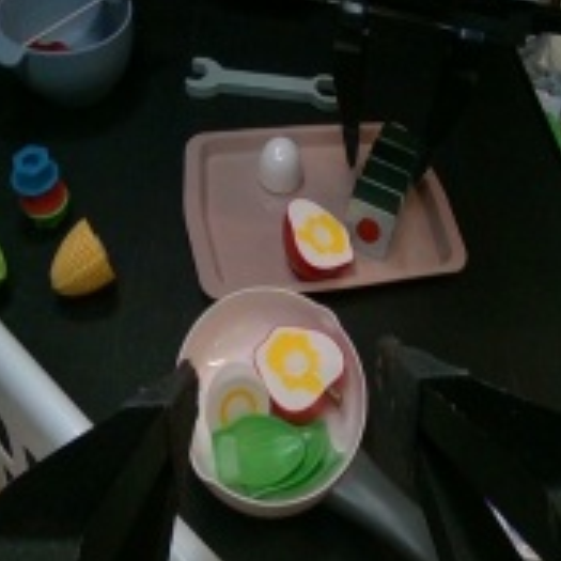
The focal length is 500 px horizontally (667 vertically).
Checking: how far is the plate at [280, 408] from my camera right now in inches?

11.7 inches

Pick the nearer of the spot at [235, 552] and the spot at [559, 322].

the spot at [235, 552]

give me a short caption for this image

Toy food on a dark table

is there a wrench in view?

Yes, a grey one

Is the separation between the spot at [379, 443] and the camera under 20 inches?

yes

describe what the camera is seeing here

A dark tabletop with a pink tray and a light pink bowl holding toy food pieces, plus a grey wrench, a grey-blue bowl, a yellow corn-like piece and a small colourful stack, with dark gripper parts at the edges.

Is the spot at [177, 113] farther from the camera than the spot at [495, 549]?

yes

